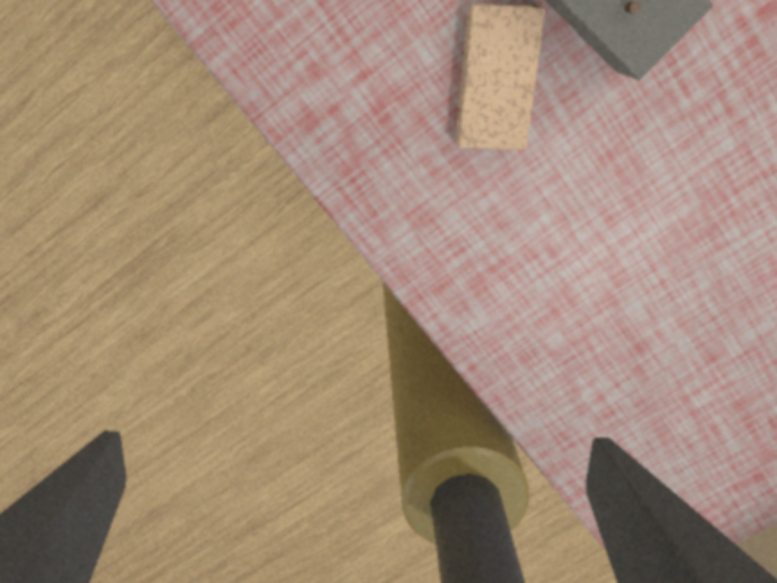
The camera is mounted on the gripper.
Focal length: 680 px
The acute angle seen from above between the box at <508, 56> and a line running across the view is 87°.
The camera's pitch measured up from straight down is 25°.
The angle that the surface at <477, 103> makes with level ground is 0°.
